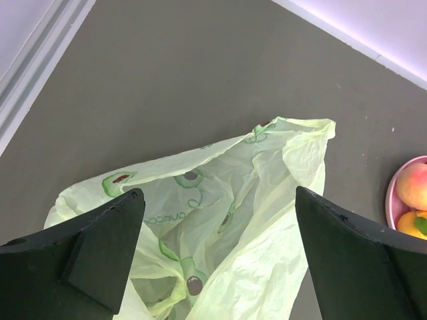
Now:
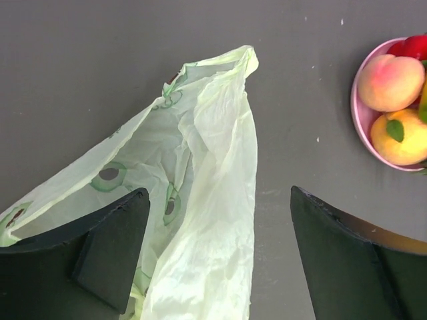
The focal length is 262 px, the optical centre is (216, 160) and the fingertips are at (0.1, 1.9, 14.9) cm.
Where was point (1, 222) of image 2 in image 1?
[105, 179]
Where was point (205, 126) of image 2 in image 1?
[291, 162]
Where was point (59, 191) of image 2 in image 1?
[159, 171]
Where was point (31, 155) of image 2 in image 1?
[140, 139]
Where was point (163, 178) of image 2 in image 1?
[230, 194]
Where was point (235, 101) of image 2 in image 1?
[320, 152]
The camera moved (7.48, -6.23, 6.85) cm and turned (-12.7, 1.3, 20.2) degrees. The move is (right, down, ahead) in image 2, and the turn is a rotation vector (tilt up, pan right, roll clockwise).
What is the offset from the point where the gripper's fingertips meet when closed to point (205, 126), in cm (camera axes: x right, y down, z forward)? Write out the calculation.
Match in image 1: (291, 162)
Lens distortion: small
With the camera's turn undone = (291, 162) rotated by (12.7, -1.3, -20.2) degrees = (273, 78)
Shift in x = 273 - 205 = 68 px
Pixels from centre = 273 - 216 = 57 px
Depth = (focal length * move right - pixels from centre * move ahead) / shift = (262 * 7.48 - 57 * 6.85) / 68 = (1959.76 - 390.45) / 68 = 1569.31 / 68 = 23.1 cm
Right of the camera = (x - centre x) * depth / focal length = (205 - 216) * 23.1 / 262 = -1.0 cm
Down from the camera = (y - centre y) * depth / focal length = (126 - 160) * 23.1 / 262 = -3.0 cm
Offset = (right, down, depth) - fingertips = (-1.0, -3.0, 23.1) - (0.1, 1.9, 14.9) = (-1.1, -4.9, 8.2) cm
Would closing now pinch that exact spot? no
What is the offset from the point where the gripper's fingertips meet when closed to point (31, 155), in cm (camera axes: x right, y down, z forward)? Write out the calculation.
Match in image 1: (140, 139)
Lens distortion: small
With the camera's turn undone = (140, 139) rotated by (12.7, -1.3, -20.2) degrees = (118, 110)
Shift in x = 118 - 31 = 87 px
Pixels from centre = 118 - 216 = -98 px
Depth = (focal length * move right - pixels from centre * move ahead) / shift = (262 * 7.48 - (-98) * 6.85) / 87 = (1959.76 - (-671.3)) / 87 = 2631.06 / 87 = 30.2 cm
Right of the camera ≈ -21.8 cm
Down from the camera ≈ -0.6 cm
Offset = (right, down, depth) - fingertips = (-21.8, -0.6, 30.2) - (0.1, 1.9, 14.9) = (-21.9, -2.5, 15.3) cm
Would closing now pinch that exact spot? no
